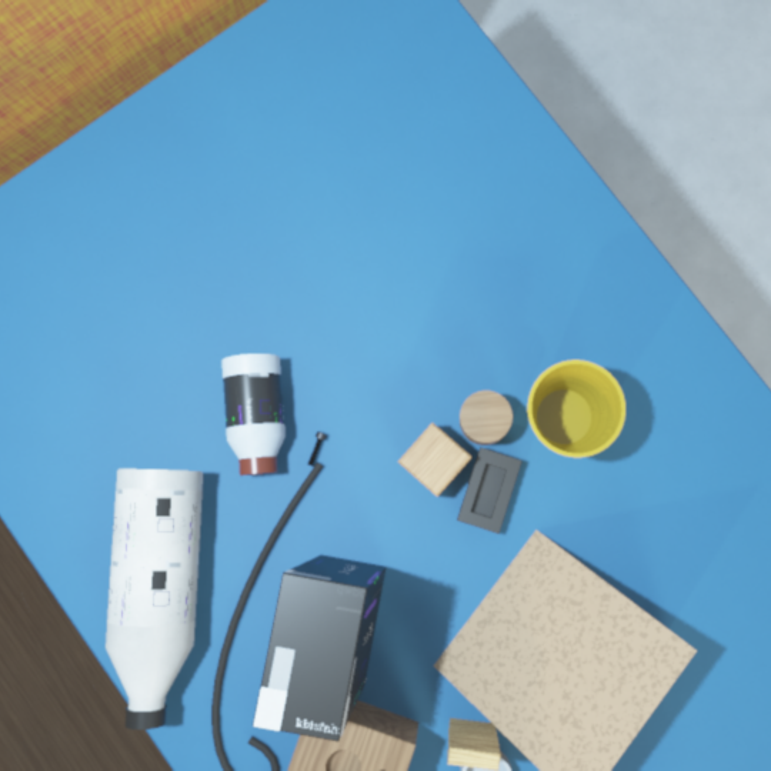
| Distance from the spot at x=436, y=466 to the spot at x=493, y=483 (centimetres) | 6 cm |
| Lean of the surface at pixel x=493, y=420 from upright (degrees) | 90 deg |
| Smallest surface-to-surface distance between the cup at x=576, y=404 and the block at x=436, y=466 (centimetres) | 5 cm |
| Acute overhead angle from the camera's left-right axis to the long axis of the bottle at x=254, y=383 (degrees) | 85 deg |
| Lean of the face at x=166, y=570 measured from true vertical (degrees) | 57 deg |
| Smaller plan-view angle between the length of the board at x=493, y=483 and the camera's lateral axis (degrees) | 71 deg |
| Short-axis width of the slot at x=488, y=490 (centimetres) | 2 cm |
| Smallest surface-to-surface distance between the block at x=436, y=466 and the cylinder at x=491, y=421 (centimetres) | 1 cm |
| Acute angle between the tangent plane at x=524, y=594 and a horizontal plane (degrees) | 33 deg |
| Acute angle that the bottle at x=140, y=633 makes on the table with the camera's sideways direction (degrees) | 88 deg |
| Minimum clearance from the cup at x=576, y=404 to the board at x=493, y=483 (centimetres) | 2 cm |
